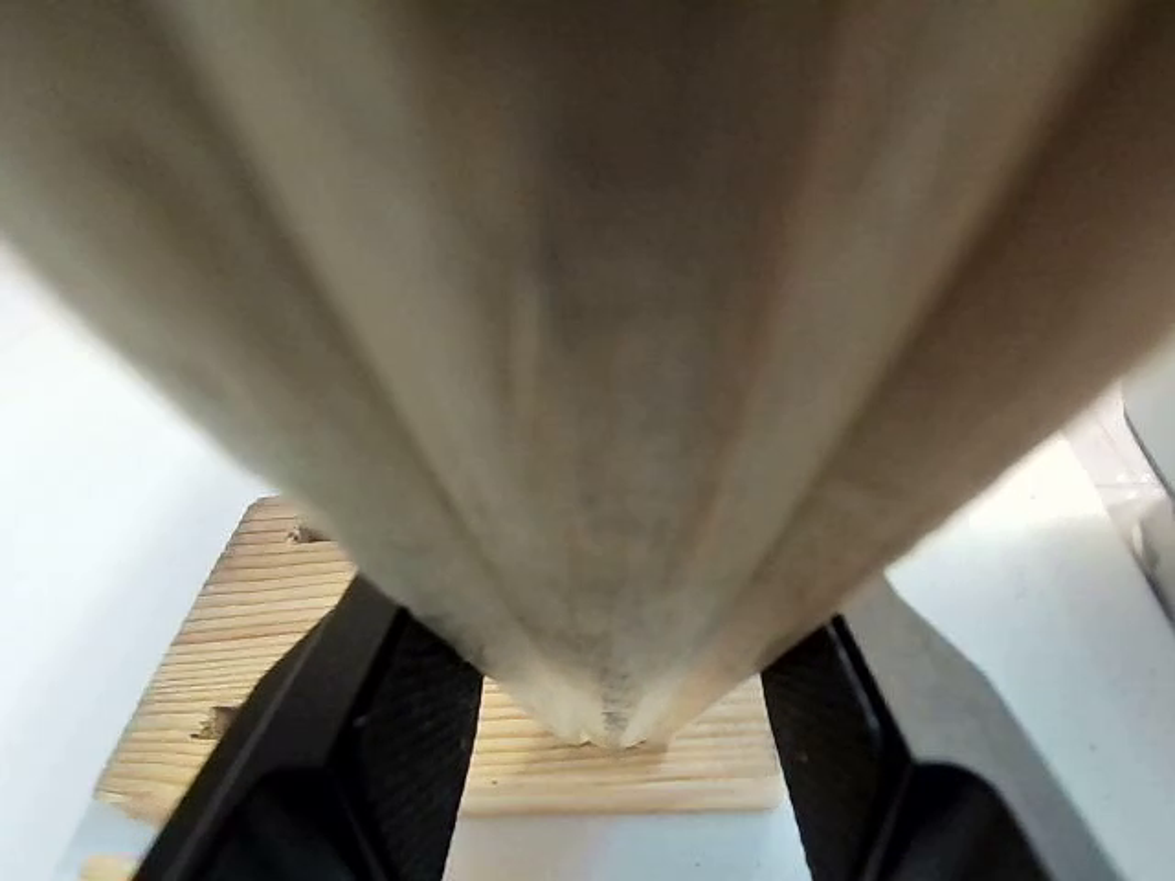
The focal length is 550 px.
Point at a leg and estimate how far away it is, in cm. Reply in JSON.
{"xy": [588, 369], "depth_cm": 4.2}
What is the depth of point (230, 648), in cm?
18.2
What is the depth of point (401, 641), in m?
0.063
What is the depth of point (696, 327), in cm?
4.0
